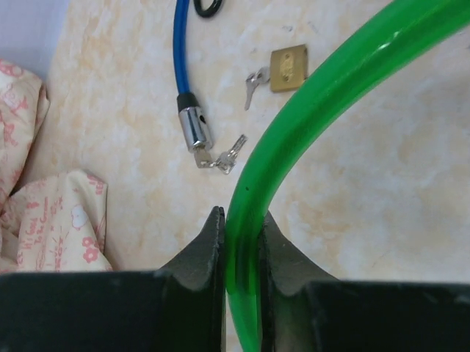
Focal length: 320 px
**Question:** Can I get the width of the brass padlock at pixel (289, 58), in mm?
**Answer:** That'd be about 32 millimeters.

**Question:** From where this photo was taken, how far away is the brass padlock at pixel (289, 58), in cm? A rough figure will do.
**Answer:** The brass padlock at pixel (289, 58) sits about 27 centimeters away.

